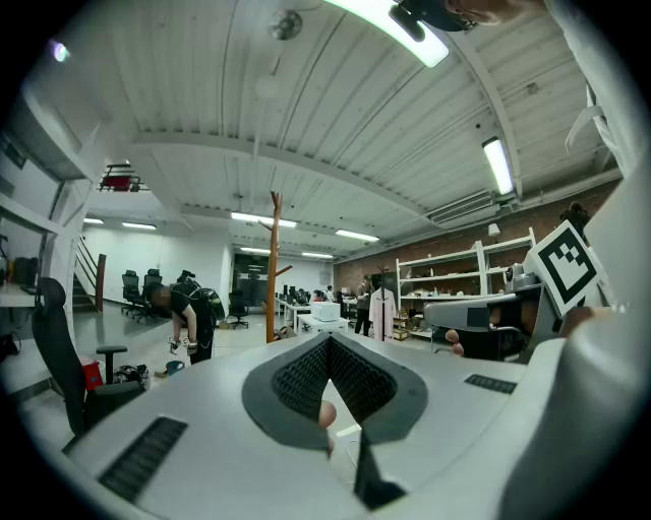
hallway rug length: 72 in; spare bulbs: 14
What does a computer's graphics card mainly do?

It processes and renders the images that are shown on the screen.

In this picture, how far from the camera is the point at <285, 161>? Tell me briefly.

Depth: 159 cm.

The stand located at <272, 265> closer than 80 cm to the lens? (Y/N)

Y.

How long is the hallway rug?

The hallway rug is 72 inches long.

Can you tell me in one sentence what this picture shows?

A fisheye view past a pale gripper with dark textured fingers shows a busy, bright workshop or office with a white ribbed ceiling, office chairs, shelves, a wooden coat-rack-like post and several people.

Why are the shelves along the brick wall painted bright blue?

They aren't blue; they're white.

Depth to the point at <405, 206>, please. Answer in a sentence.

The point at <405, 206> sits about 251 cm away.

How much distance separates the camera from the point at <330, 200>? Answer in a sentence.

The point at <330, 200> sits about 279 cm away.

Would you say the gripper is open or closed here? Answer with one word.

Open

